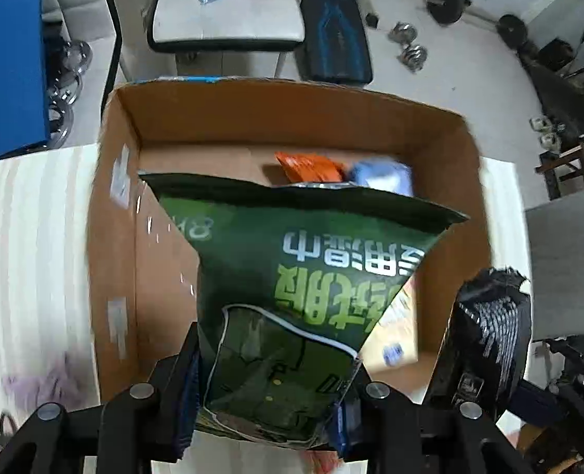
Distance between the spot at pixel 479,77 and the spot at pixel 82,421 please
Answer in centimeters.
I get 226.4 centimeters.
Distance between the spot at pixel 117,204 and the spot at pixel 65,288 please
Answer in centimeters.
I get 12.2 centimeters.
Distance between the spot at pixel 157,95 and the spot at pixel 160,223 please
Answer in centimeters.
I get 13.0 centimeters.
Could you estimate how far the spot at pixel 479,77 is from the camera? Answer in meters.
About 1.591 meters from the camera.
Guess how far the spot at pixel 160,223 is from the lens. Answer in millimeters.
About 304 millimeters.
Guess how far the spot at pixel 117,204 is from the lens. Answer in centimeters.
Around 24.5 centimeters.
